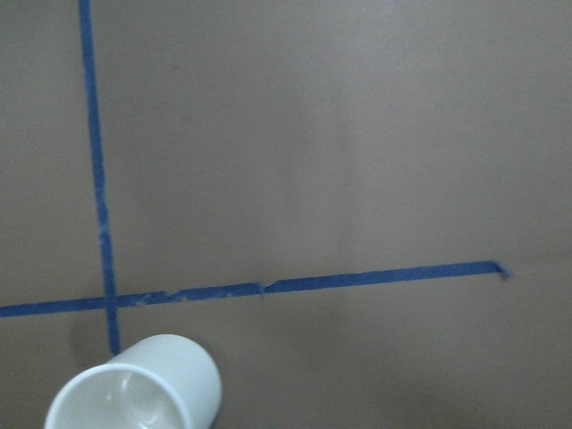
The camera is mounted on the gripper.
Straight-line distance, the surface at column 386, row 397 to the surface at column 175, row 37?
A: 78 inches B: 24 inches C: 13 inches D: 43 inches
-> C
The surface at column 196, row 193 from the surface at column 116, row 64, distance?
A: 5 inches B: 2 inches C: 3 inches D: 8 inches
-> A
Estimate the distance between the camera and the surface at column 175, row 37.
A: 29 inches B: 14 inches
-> B
